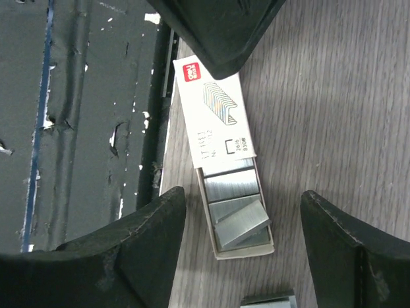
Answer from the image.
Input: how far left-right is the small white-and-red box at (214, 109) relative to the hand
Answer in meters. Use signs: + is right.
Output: -0.013
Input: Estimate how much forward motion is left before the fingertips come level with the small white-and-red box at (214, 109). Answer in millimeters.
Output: 25
